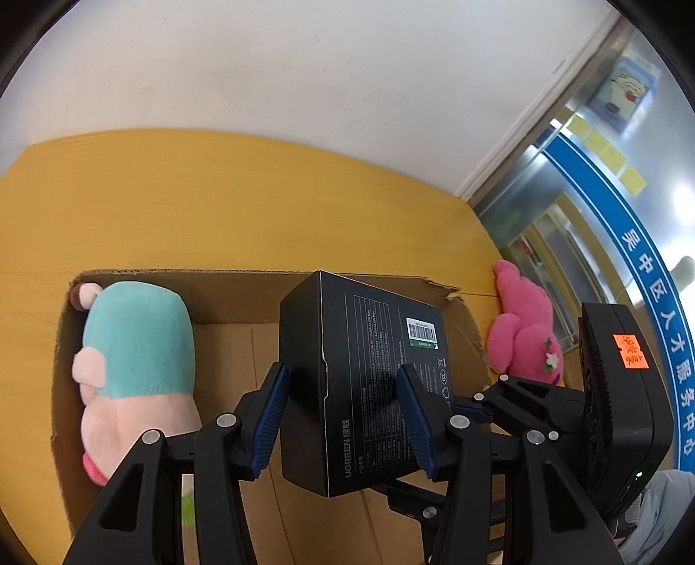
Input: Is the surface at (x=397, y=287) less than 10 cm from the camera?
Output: No.
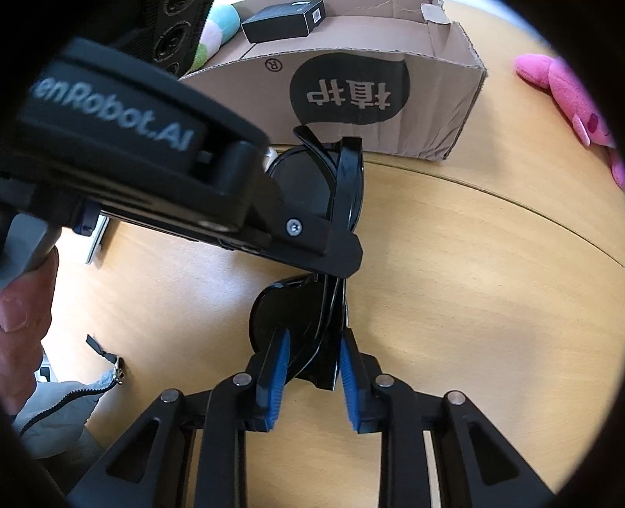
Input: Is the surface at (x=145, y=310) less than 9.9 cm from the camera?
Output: No.
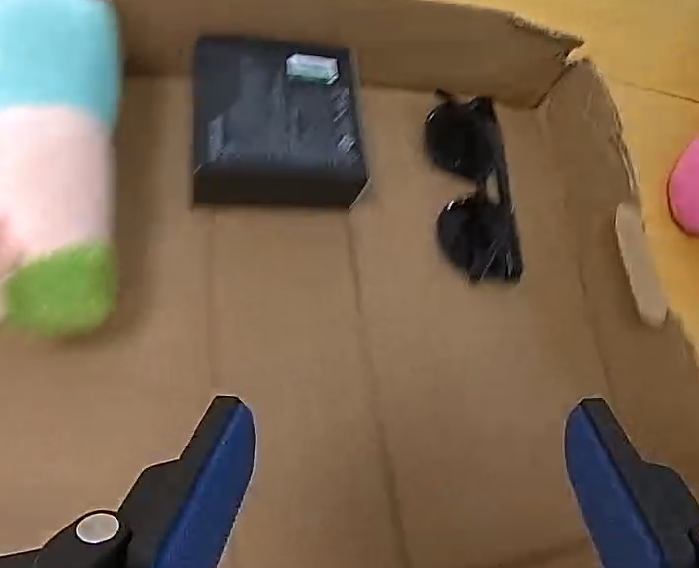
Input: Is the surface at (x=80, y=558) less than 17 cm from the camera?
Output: Yes.
